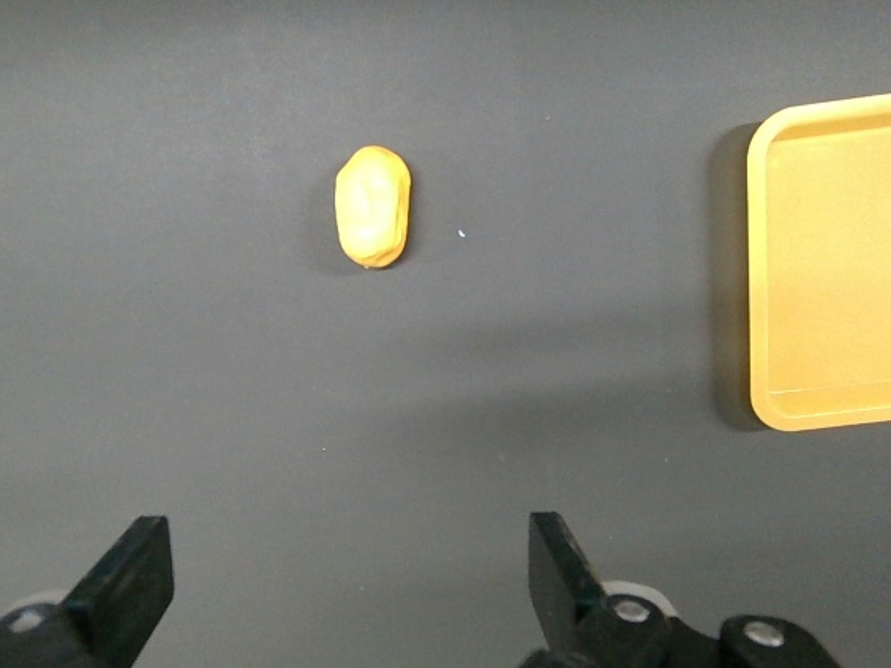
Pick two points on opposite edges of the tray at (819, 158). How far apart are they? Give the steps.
True size ≈ 26.6 cm
Opposite edges: (819, 105), (819, 427)
Apparent size = 427 − 105 = 322 px
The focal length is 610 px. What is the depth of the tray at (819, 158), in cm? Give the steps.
Distance from the camera = focal length × true size ÷ apparent size = 610 × 26.6 ÷ 322 = 50.4 cm
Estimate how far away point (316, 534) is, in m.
0.570
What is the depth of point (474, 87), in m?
0.491
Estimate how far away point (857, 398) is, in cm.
52.6
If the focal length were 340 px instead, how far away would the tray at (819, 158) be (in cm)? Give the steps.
Distance from the camera = focal length × true size ÷ apparent size = 340 × 26.6 ÷ 322 = 28.1 cm
